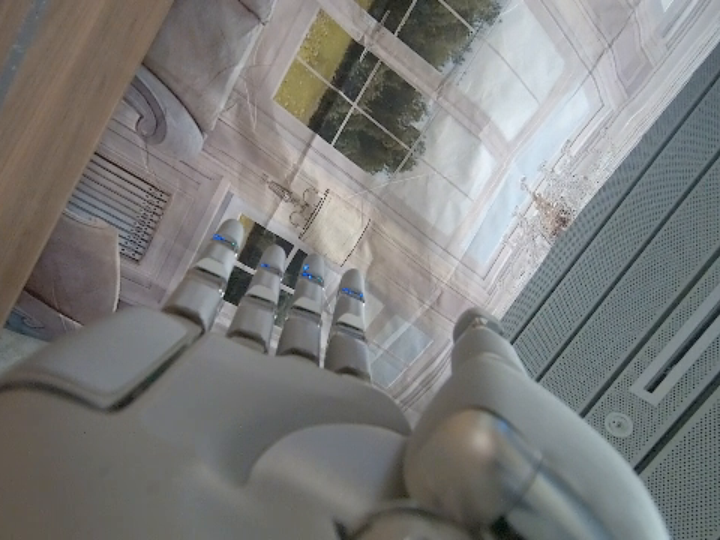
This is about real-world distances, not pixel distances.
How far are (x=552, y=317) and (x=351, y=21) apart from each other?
4.668ft

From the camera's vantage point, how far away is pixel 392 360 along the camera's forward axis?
2.649 ft

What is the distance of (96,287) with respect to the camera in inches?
21.57

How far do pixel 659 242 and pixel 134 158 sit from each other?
174.4 centimetres

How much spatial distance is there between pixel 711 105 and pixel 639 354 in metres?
0.996

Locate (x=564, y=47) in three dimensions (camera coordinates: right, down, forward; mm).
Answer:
(357, -365, 655)

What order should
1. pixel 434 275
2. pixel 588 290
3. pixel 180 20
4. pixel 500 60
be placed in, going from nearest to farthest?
pixel 180 20
pixel 500 60
pixel 434 275
pixel 588 290

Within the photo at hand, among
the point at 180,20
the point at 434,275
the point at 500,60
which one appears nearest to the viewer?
the point at 180,20

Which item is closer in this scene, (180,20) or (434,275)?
(180,20)

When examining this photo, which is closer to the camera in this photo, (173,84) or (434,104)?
(173,84)

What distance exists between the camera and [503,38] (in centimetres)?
60.8

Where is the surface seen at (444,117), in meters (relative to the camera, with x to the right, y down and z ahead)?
(0.146, -0.251, 0.629)

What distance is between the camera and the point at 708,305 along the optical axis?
121.6 cm

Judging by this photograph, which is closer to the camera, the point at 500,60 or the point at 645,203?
the point at 500,60

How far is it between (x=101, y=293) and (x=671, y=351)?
163.8cm

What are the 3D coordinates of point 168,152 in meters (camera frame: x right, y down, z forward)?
(-0.333, -0.189, 0.548)

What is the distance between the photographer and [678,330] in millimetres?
1237

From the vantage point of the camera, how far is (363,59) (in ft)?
1.949

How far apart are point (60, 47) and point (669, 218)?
1847 millimetres

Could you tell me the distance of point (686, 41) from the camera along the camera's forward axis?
2.469 feet

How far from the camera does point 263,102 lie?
0.571 m

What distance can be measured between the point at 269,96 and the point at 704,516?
1459 mm

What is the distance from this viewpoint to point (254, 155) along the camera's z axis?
1.961 ft
